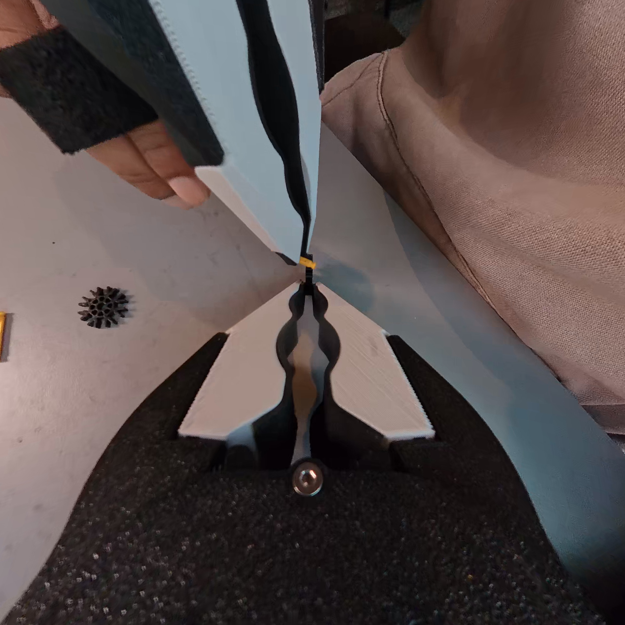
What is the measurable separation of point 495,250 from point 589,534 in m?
0.158

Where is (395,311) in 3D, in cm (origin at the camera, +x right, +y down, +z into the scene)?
(5.2, -0.1, 16.2)

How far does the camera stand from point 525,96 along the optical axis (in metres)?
0.120

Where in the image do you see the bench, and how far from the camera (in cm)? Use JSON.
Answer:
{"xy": [84, 406], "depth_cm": 13.0}

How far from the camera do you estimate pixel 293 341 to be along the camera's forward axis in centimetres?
10.7

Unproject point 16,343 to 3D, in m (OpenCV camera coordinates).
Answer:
(-0.151, 0.016, 0.134)

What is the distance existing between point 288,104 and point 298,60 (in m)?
0.012

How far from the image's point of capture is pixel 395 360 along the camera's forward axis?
0.283ft

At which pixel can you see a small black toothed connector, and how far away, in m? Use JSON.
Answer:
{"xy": [308, 274], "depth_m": 0.146}

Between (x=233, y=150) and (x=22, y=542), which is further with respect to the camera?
(x=22, y=542)

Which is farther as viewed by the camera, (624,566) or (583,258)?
(624,566)

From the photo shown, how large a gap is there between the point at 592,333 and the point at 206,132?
177 mm

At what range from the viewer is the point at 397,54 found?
185 millimetres

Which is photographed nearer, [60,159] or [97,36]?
[97,36]

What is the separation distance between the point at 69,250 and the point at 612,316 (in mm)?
273

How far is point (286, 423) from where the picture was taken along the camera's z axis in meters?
0.076

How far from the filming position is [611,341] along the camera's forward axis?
0.393 feet

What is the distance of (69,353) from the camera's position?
0.444ft

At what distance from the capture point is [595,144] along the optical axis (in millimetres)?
101
